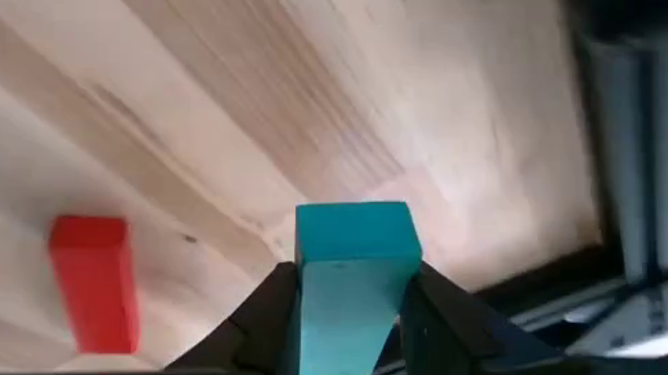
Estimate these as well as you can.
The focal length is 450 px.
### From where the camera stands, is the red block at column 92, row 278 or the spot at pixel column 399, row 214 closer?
spot at pixel column 399, row 214

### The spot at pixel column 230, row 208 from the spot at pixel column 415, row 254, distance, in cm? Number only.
9.0

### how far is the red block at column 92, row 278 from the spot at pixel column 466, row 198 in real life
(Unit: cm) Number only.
14.5

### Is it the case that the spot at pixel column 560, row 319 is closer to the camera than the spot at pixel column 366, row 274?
No

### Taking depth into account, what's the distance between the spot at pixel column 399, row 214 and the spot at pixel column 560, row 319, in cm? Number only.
16.7

